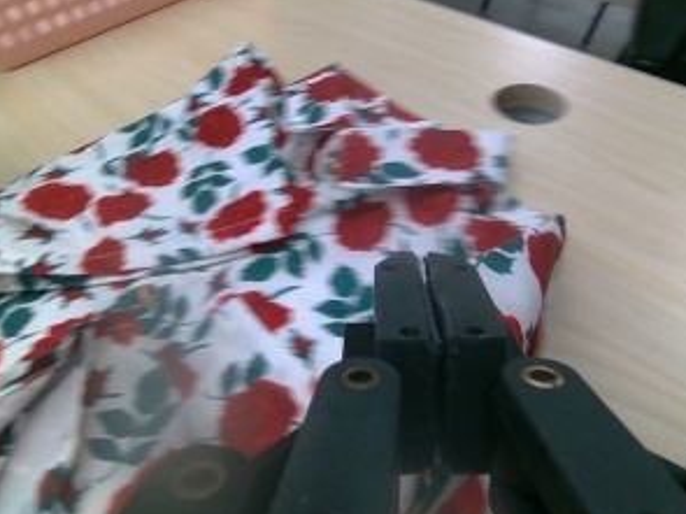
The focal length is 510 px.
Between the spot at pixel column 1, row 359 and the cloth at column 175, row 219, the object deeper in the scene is the cloth at column 175, row 219.
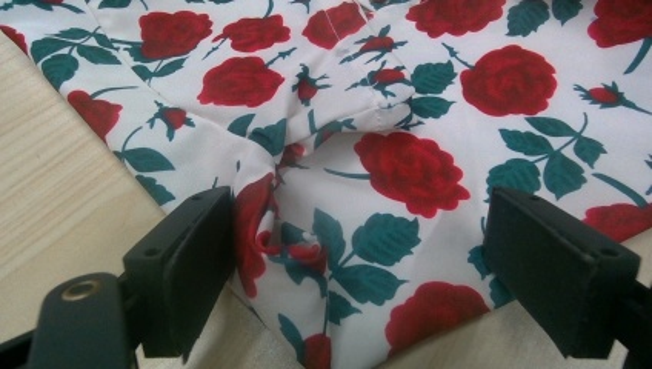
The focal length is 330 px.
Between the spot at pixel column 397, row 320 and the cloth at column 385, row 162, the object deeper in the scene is the cloth at column 385, row 162.
